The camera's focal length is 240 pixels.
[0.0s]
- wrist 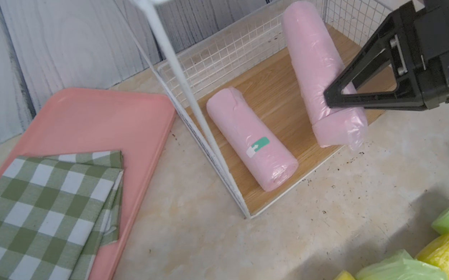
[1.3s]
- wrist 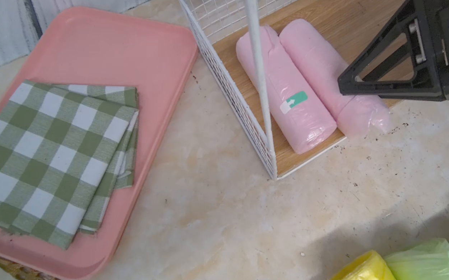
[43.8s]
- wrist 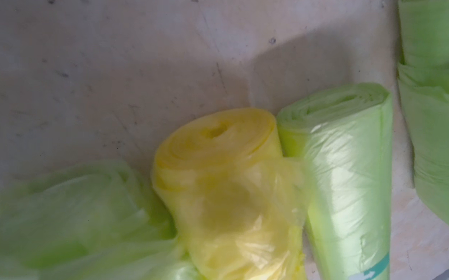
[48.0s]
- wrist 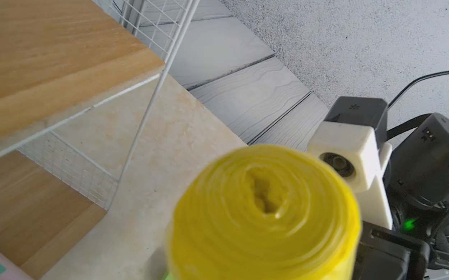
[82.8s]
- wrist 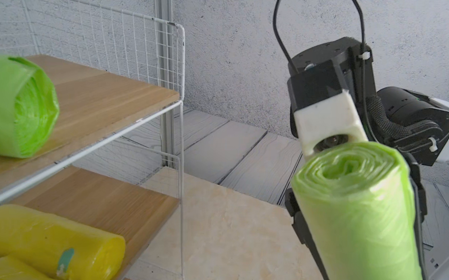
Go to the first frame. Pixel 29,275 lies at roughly 0.294 metres from the camera.
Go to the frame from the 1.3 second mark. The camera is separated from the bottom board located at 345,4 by 0.314 metres.
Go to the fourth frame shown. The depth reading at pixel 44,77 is 0.164 metres.
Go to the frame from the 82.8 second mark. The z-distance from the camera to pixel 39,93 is 0.183 metres.
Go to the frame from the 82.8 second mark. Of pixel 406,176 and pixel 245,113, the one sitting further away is pixel 245,113.
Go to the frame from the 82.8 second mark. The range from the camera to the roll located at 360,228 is 0.075 metres.
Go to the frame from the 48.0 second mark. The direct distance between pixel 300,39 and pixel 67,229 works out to 0.535 metres.
